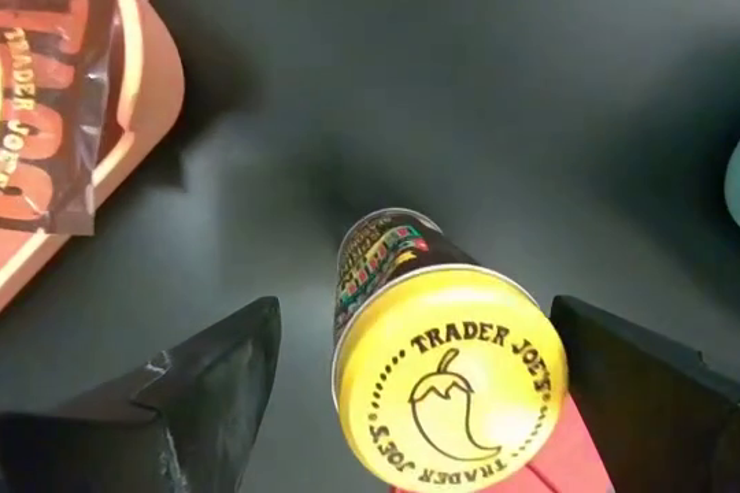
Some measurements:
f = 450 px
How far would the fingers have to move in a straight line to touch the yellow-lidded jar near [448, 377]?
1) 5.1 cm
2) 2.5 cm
2
